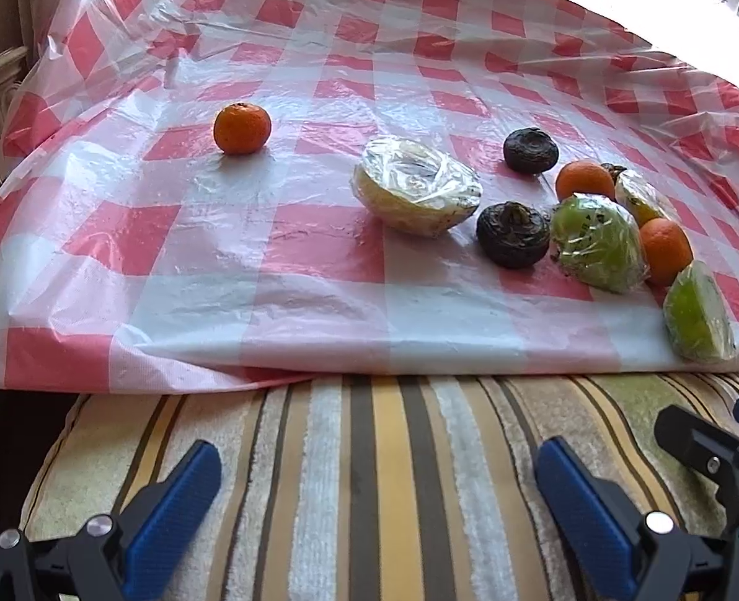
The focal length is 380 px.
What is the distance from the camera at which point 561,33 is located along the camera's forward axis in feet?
1.549

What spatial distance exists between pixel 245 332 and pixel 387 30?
509mm

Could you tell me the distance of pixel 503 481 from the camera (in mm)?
101

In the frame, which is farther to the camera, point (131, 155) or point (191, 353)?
point (131, 155)

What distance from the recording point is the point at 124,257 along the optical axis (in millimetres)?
163

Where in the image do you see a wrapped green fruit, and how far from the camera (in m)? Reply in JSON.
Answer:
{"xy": [597, 242], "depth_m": 0.170}

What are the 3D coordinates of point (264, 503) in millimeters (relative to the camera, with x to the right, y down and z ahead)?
(-30, 57, 94)

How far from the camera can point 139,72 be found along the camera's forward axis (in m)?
0.315

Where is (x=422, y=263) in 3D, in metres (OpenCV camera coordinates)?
(0.025, -0.018, 0.179)

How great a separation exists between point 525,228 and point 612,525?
0.470ft

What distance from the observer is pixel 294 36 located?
1.341 ft

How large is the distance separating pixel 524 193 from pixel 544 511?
202 millimetres

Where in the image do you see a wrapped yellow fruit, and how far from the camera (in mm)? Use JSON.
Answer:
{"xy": [634, 198], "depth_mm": 207}

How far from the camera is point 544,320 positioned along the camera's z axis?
163 millimetres

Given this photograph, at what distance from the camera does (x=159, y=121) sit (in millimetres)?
263

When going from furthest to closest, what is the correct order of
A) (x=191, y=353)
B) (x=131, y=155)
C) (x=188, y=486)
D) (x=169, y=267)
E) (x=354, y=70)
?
(x=354, y=70), (x=131, y=155), (x=169, y=267), (x=191, y=353), (x=188, y=486)

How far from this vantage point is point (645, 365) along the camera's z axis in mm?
153

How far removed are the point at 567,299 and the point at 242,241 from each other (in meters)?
0.163

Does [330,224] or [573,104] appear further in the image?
[573,104]
